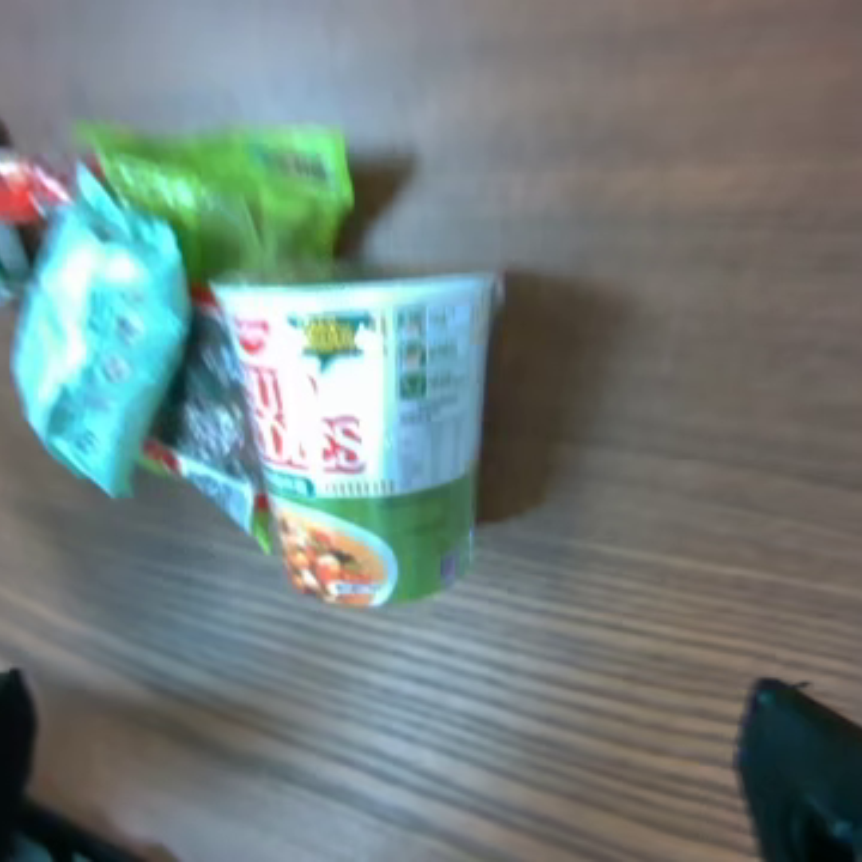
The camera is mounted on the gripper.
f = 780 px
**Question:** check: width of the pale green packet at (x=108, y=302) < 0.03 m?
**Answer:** no

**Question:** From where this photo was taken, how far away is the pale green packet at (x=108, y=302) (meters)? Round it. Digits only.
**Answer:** 0.32

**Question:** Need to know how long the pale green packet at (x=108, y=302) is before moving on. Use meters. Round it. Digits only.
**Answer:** 0.11

